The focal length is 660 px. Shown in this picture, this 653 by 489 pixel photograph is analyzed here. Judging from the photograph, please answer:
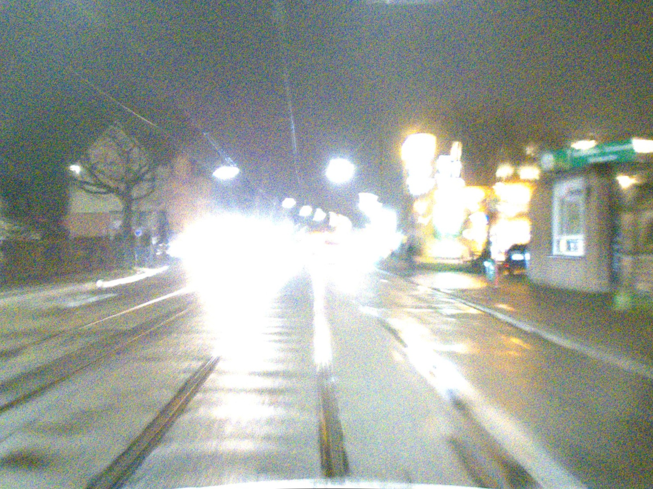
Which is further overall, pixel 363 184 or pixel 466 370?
pixel 363 184

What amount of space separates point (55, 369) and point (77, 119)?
89.3 ft

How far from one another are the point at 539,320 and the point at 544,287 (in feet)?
32.4

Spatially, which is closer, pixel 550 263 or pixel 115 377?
pixel 115 377

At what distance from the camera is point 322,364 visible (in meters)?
8.56

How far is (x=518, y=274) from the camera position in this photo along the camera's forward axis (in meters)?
31.3

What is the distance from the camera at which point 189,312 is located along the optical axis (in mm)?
15213

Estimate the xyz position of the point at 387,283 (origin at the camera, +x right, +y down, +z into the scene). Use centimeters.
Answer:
(561, 349, 6100)

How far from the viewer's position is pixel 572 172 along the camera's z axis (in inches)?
822

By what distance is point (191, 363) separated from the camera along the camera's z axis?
868 cm

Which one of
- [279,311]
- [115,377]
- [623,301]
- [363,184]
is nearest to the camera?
[115,377]

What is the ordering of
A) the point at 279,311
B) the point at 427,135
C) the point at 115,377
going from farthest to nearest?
the point at 427,135, the point at 279,311, the point at 115,377

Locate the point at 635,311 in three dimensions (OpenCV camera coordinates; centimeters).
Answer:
(631, 131, 1345)

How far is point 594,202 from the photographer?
722 inches

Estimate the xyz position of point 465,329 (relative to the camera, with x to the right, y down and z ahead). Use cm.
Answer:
(264, 153, 1253)

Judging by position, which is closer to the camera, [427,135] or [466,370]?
[466,370]

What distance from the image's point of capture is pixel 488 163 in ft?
116

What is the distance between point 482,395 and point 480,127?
94.2 ft

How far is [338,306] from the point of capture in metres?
16.5

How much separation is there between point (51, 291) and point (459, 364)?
53.7 feet

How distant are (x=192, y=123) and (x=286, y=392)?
94.0 ft

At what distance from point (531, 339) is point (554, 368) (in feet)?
9.28

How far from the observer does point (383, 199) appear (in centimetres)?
6108
